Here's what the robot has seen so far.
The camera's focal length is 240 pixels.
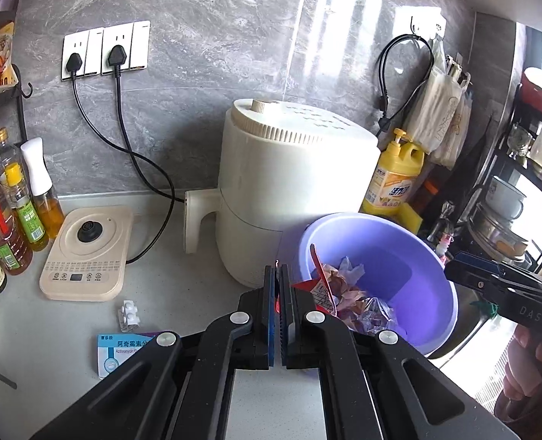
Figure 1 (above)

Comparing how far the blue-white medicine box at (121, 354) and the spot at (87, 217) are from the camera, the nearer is the blue-white medicine box at (121, 354).
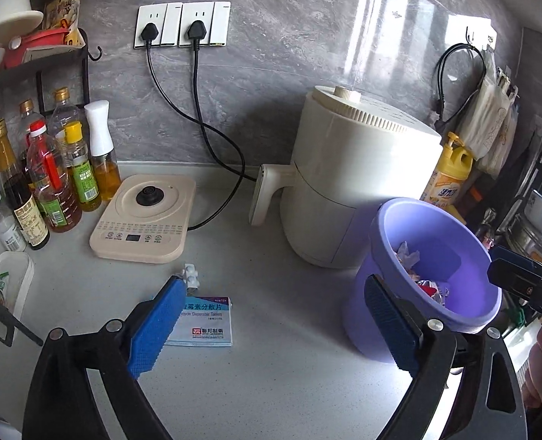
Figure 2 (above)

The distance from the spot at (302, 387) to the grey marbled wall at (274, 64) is 511 millimetres.
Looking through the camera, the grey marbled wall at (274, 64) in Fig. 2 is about 365 millimetres away.
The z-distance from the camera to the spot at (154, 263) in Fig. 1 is 370 millimetres.
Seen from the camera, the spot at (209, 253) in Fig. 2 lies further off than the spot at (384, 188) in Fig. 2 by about 99 millimetres.
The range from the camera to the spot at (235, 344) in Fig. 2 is 266 millimetres.
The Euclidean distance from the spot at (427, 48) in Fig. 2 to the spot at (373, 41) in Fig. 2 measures 150 millimetres.
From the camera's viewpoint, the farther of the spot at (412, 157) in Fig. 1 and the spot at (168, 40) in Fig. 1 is the spot at (412, 157) in Fig. 1.
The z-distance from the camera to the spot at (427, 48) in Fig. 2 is 329 millimetres.
